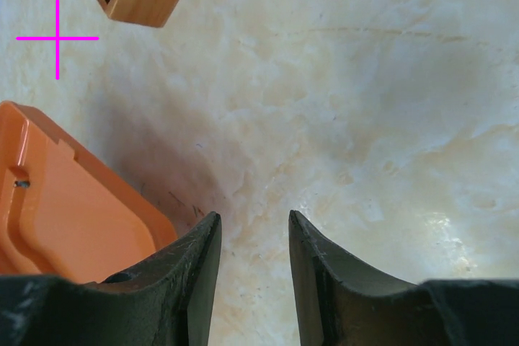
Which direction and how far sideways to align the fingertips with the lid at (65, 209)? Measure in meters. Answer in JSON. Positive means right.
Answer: {"right_m": -0.163}
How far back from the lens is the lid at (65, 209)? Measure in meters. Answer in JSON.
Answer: {"estimate_m": 0.261}
